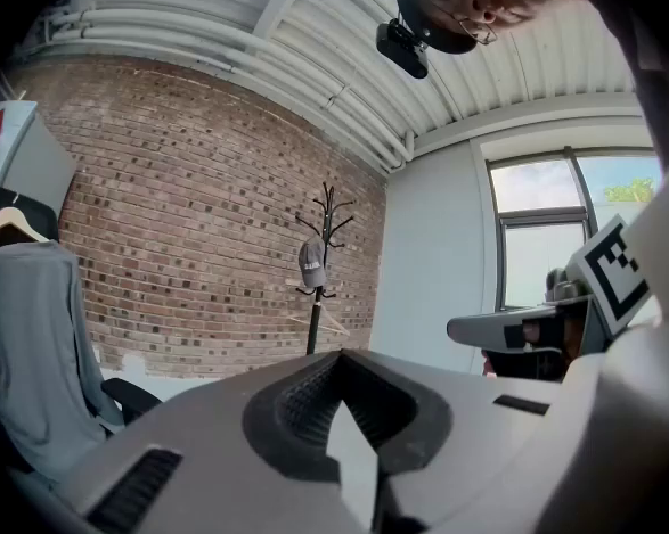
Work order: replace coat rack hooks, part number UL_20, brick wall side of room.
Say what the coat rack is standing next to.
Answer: The coat rack is standing next to a brick wall.
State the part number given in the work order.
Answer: UL_20
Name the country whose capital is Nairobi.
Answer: Kenya
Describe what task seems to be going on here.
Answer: A person seems to be handling or demonstrating with hand-held gripper equipment in an office-like room.
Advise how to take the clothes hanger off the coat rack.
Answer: Lift it gently by its hook, keeping the rack steady.
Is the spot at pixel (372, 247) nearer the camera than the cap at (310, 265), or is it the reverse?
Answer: the cap at (310, 265)
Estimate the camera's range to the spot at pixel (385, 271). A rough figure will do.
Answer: 6 feet
